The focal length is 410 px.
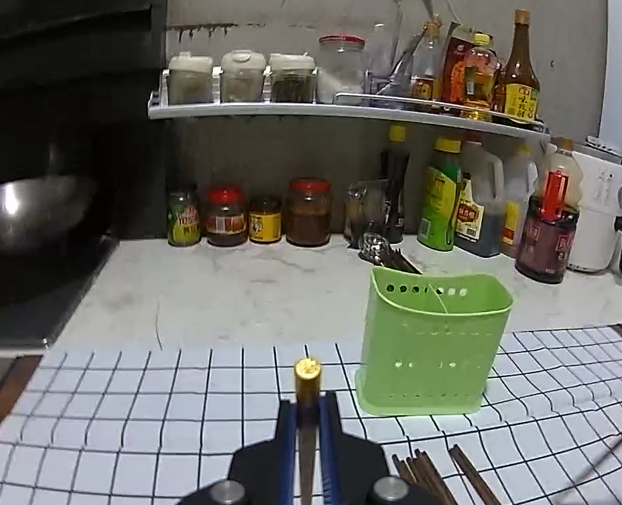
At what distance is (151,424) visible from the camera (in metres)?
0.358

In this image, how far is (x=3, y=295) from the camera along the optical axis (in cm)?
57.6

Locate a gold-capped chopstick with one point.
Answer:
(306, 390)

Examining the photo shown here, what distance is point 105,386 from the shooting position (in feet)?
1.353

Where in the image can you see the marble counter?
[238, 290]

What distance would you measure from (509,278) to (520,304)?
10.7 cm

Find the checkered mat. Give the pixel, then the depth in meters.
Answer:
[144, 424], 0.358 meters

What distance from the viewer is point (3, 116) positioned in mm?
672

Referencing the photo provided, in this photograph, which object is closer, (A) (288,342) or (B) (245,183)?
(A) (288,342)

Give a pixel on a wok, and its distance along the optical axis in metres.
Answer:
(17,209), 0.700 metres

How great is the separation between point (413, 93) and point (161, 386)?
2.237 ft

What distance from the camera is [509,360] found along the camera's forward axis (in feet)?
1.647

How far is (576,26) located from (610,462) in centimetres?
102.6

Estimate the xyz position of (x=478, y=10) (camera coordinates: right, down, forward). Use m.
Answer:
(0.379, -0.570, 0.775)

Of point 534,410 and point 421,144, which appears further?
point 421,144

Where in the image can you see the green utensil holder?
[432,350]

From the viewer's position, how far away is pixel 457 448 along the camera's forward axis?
352 mm

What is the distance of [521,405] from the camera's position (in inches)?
16.06

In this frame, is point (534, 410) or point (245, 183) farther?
point (245, 183)

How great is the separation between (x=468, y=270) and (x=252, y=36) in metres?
0.638

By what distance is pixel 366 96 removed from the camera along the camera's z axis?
0.710 m

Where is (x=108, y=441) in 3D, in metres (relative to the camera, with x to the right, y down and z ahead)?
(-0.195, 0.175, 0.330)
